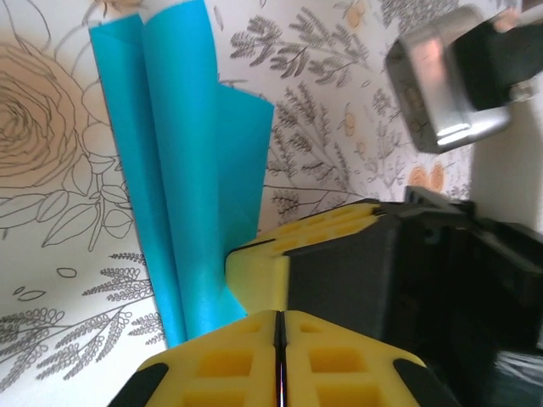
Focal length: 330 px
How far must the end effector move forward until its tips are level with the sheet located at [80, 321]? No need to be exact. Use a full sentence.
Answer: Counting only the direction the gripper points, the sheet located at [80, 321] is ahead of the jaw tips by 7 mm.
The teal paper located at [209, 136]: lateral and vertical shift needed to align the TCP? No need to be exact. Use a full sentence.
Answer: For the TCP to aim directly at the teal paper located at [209, 136], the required in-plane correction is 24 mm left and 44 mm up.
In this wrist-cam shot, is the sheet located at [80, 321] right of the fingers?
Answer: No
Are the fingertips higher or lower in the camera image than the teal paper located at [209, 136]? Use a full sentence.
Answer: In the camera image, the fingertips appear lower than the teal paper located at [209, 136].
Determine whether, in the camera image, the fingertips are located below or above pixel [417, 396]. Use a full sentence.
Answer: The fingertips appear above pixel [417, 396] in the camera image.
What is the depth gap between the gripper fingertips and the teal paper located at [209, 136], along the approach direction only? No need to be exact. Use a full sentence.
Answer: In the pointing direction, the distance still to close between the jaws and the teal paper located at [209, 136] is 41 mm.
